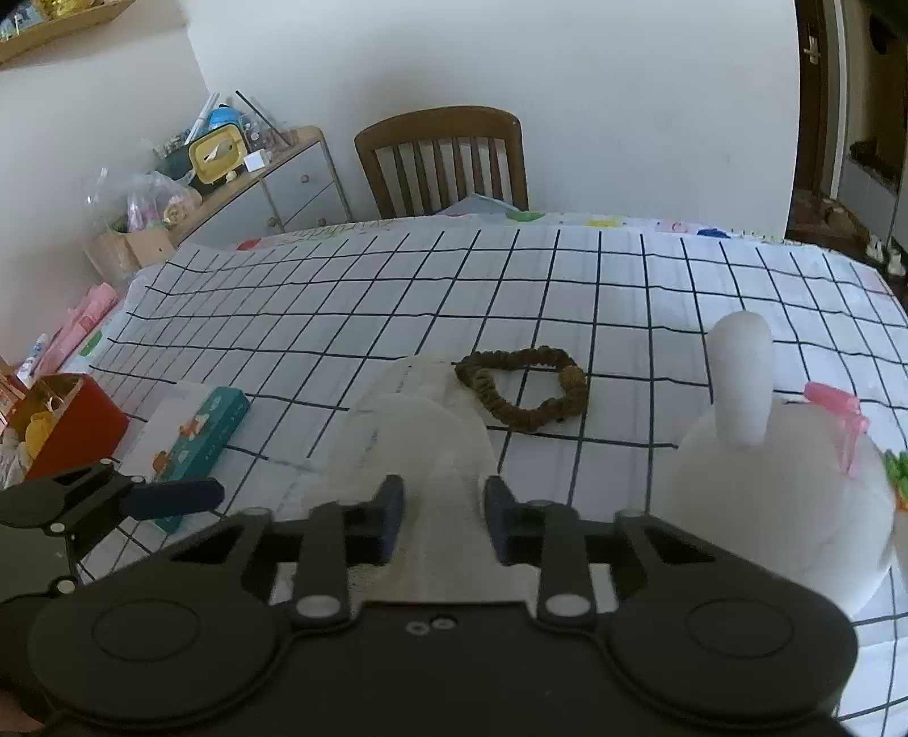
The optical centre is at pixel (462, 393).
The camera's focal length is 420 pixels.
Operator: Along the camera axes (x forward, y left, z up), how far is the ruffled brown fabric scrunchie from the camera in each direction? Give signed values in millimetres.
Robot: (240, -16, 8)
